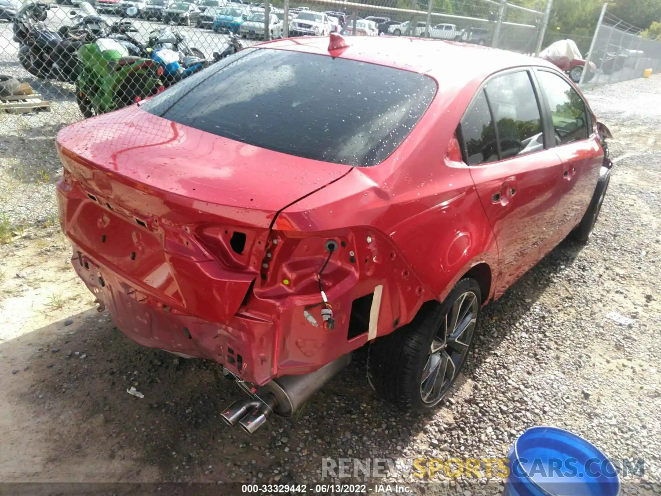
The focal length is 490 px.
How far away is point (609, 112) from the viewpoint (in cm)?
1358

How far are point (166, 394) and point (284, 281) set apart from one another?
1324 mm

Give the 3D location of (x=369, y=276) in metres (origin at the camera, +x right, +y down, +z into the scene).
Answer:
(0.15, 0.11, 1.83)

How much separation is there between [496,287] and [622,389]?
3.31 feet

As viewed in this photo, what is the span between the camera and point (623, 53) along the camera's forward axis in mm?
20469

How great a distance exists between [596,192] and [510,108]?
2.37 m

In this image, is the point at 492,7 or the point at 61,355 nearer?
the point at 61,355

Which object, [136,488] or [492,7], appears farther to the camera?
[492,7]

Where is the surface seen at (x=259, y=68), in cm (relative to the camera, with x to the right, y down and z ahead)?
(-39, -100, 272)

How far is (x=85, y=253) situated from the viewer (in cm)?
219

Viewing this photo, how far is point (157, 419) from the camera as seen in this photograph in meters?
2.45

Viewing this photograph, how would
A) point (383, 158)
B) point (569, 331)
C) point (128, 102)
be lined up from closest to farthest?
point (383, 158), point (569, 331), point (128, 102)

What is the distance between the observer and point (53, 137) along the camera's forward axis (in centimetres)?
605

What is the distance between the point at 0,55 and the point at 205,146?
9.66m

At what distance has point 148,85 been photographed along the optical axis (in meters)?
6.20

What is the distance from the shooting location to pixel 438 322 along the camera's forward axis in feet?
7.74

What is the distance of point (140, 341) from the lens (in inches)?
82.9

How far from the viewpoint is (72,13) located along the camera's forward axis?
7.85 meters

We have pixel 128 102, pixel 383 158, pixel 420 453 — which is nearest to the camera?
pixel 383 158

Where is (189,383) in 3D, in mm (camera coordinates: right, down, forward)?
(-773, 741, 2682)

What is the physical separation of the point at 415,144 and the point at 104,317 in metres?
2.31

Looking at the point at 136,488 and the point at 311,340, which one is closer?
the point at 311,340

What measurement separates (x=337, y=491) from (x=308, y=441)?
0.94ft
